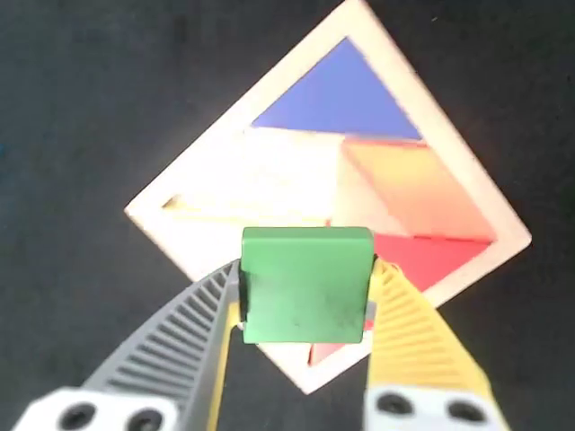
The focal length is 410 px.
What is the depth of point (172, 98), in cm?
16.2
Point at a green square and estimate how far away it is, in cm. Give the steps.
Position in the image: (306, 274)
Endpoints: (245, 285), (367, 285)
Apparent span = 367 - 245 = 122 px
Real span: about 3.7 cm
Depth = focal length * real span / apparent span = 410 * 3.7 / 122 = 12.4 cm
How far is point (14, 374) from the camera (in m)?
0.210
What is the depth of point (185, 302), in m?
0.106
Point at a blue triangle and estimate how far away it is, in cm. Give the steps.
Position in the image: (340, 98)
Endpoints: (336, 132), (344, 39)
Apparent span = sqrt((344 - 336)^2 + (132 - 39)^2) = 93 px
Real span: about 3.3 cm
Depth = focal length * real span / apparent span = 410 * 3.3 / 93 = 14.5 cm
